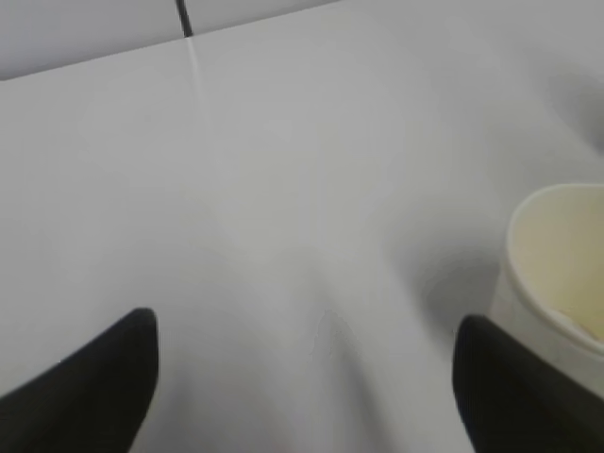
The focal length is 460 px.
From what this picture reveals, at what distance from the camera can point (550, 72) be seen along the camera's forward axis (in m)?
0.378

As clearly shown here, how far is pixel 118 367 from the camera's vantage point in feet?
0.314

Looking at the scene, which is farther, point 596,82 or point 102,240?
point 596,82

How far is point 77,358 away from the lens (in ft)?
0.299

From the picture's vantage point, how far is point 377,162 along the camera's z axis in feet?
1.044

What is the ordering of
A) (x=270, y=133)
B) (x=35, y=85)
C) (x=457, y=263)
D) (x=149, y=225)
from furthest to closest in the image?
(x=35, y=85) > (x=270, y=133) > (x=149, y=225) > (x=457, y=263)

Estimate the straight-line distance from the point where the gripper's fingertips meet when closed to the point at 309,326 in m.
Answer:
0.119

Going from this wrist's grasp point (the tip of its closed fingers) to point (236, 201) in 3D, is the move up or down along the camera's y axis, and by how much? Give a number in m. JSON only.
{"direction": "up", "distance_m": 0.038}

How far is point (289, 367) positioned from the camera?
0.727 ft

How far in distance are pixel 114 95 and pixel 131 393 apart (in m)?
0.350

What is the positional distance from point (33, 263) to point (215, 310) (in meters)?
0.119

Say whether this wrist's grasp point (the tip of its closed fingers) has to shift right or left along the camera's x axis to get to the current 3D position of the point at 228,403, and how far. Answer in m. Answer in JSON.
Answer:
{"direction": "left", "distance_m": 0.035}

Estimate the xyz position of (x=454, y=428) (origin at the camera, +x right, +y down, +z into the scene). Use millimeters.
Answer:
(64, 92, 198)

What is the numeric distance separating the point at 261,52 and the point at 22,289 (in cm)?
28.4

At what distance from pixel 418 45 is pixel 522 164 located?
0.171 metres

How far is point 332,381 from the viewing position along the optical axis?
0.215 m

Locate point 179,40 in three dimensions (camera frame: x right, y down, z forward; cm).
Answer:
(-12.1, -17.0, 46.4)

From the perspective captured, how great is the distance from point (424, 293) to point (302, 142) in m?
0.147

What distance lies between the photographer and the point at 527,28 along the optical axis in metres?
0.429

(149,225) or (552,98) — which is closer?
(149,225)

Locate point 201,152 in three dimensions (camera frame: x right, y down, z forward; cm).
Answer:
(-7.3, -4.3, 33.9)

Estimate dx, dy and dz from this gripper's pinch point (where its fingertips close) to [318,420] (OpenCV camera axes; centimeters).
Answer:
(0.5, 6.0, 8.4)

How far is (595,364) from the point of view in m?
0.151

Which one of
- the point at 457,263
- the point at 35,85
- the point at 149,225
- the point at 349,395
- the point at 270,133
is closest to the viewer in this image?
the point at 349,395

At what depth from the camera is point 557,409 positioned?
0.257 ft

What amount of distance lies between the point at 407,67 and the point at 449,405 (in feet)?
0.938

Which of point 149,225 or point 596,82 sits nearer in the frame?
point 149,225
